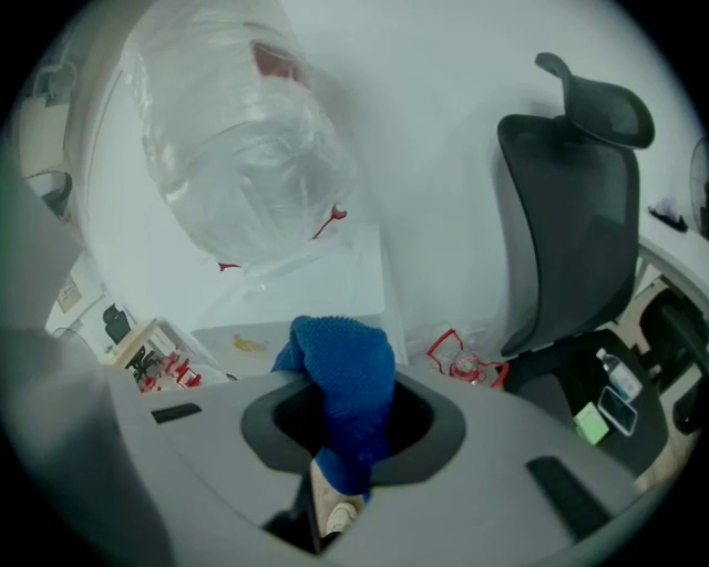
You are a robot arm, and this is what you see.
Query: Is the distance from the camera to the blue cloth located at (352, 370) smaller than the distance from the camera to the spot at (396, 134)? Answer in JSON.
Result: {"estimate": true}
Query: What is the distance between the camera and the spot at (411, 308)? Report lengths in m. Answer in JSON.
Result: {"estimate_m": 0.426}
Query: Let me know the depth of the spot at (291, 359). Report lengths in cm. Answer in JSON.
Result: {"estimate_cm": 8.8}
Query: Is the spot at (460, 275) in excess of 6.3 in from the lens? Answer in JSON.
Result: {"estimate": true}
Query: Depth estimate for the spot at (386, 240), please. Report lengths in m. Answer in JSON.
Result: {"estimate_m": 0.342}
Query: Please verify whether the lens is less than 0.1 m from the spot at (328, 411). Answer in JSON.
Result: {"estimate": true}
